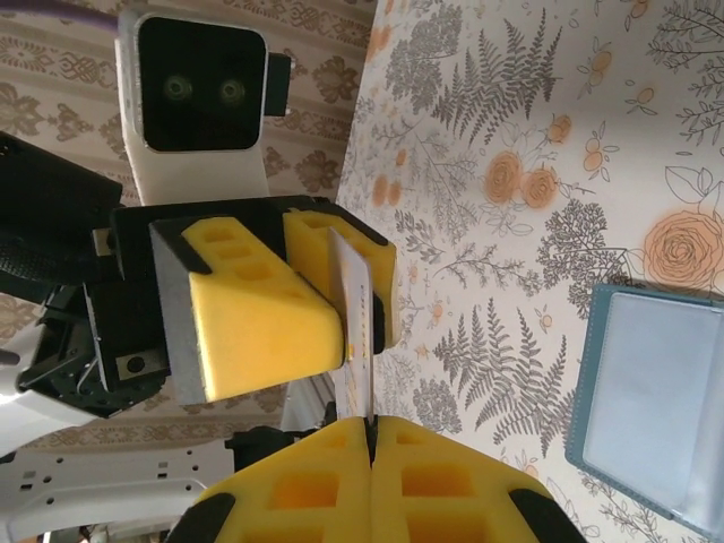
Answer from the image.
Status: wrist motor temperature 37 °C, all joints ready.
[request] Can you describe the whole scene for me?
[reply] Two grippers with yellow fingers meet around a thin, flat, card-like item above a surface printed with ferns and orange flowers. A blue-green item with a clear panel lies on the right, and a brown and cream patterned fabric or carpet is visible on the left.
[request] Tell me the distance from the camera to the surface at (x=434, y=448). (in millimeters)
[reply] The depth is 76 mm.
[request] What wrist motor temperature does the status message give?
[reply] 37 °C
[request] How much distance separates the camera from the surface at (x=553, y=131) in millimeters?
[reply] The camera is 294 mm from the surface at (x=553, y=131).
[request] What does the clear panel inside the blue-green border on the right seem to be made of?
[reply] It seems to be made of see-through plastic.
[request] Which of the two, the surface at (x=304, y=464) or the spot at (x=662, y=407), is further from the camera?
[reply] The spot at (x=662, y=407) lies farther out.
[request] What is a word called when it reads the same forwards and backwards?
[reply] A word that reads the same in both directions is called a palindrome.
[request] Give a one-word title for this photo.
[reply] Handover
